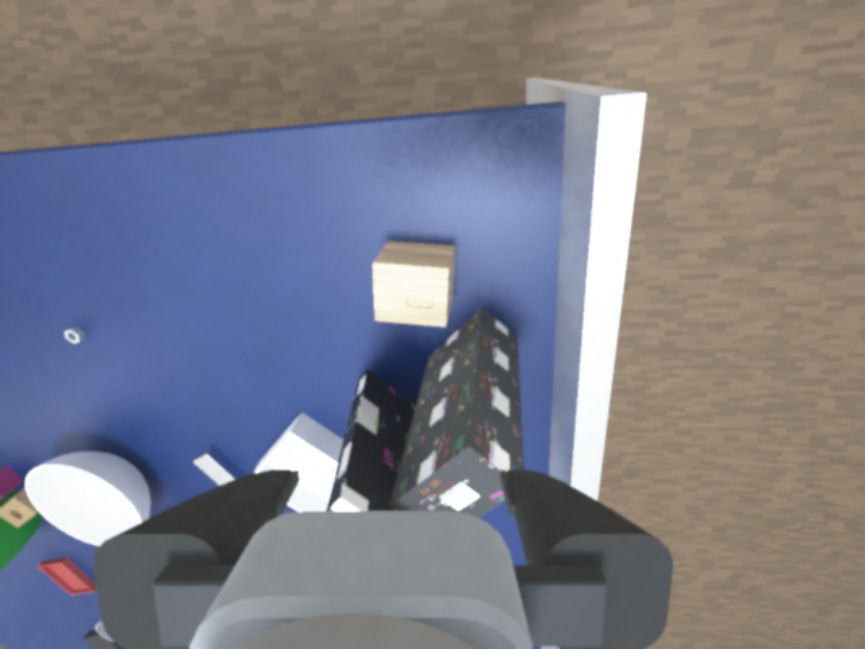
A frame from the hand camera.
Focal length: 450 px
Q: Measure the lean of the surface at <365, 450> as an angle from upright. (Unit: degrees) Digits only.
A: 18
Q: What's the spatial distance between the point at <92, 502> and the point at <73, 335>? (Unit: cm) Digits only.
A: 28
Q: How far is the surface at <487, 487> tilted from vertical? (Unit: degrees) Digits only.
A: 90
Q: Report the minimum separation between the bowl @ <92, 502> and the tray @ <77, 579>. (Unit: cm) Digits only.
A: 22
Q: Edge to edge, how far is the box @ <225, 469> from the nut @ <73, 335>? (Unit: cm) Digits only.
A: 20
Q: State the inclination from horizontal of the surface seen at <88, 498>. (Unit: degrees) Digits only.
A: 49
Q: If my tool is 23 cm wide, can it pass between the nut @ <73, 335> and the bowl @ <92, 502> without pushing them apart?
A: no
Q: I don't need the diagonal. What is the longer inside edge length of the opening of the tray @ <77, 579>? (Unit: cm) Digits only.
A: 8
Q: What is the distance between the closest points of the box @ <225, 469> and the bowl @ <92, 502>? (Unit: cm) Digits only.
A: 8
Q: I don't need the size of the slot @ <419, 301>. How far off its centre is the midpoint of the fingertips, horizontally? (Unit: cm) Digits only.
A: 6
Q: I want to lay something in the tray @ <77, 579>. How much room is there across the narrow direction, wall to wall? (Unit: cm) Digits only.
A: 6
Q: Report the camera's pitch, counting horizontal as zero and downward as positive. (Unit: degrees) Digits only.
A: 60
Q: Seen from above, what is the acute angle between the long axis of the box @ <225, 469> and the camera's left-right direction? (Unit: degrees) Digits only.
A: 55
